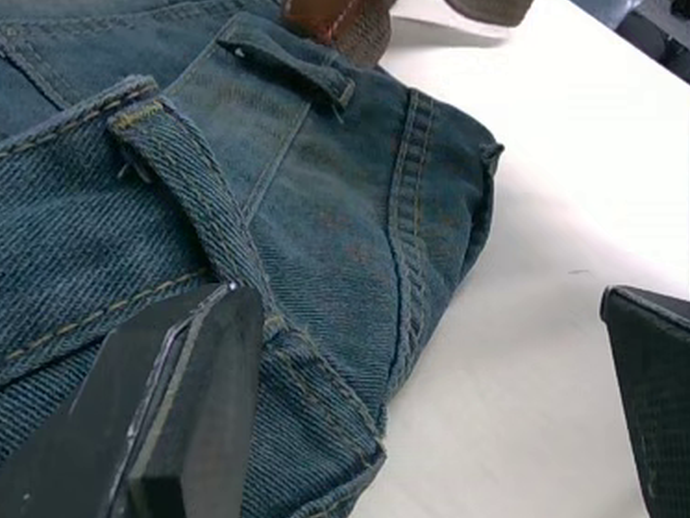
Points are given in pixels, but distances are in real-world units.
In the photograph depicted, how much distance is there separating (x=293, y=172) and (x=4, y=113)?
82mm

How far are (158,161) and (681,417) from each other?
0.393 ft

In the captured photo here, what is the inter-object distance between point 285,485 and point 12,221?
7.3 cm

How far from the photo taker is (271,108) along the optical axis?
259mm

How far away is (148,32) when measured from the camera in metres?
0.26

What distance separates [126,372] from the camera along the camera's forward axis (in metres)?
0.07

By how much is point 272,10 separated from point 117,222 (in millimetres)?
196

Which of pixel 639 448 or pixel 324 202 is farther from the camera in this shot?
pixel 324 202

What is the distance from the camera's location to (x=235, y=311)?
0.279ft

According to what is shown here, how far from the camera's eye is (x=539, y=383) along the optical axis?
24.1 centimetres

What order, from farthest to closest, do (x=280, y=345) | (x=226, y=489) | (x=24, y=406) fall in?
(x=280, y=345)
(x=24, y=406)
(x=226, y=489)

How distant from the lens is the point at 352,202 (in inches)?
9.43

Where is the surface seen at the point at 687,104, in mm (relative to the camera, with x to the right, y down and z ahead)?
(265, -120, 553)

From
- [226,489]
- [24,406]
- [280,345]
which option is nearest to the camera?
[226,489]

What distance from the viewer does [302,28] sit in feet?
1.00

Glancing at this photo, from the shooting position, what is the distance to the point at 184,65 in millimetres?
257

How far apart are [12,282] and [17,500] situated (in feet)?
0.26

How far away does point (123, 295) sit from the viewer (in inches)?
5.61

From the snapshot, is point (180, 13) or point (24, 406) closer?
point (24, 406)

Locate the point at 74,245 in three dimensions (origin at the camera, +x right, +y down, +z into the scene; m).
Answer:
(-0.051, -0.003, 0.141)

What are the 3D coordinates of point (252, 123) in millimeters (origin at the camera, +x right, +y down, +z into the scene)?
(-31, -45, 247)

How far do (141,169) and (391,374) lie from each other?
84 mm

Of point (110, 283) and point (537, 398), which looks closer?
point (110, 283)
